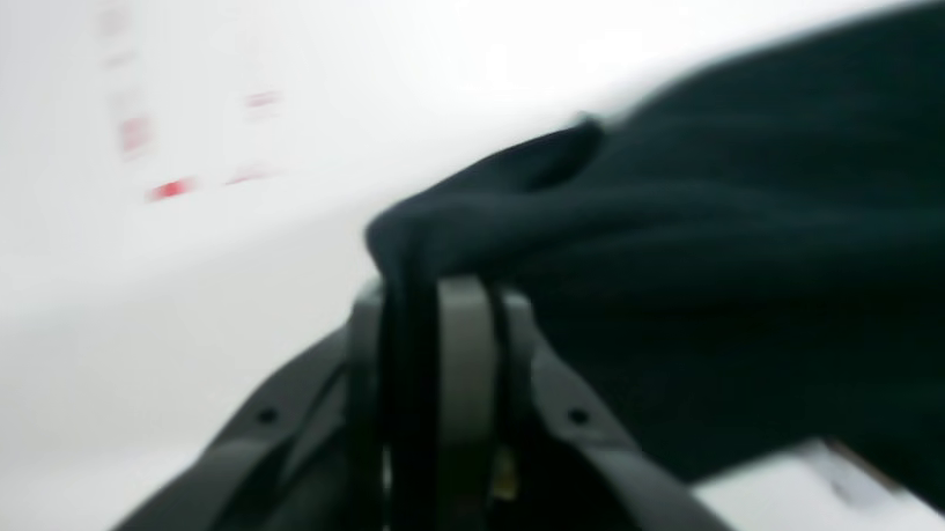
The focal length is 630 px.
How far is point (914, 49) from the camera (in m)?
0.231
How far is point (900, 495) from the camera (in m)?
0.244
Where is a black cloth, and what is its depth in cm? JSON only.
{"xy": [813, 179], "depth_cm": 23.2}
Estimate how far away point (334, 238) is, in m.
0.311
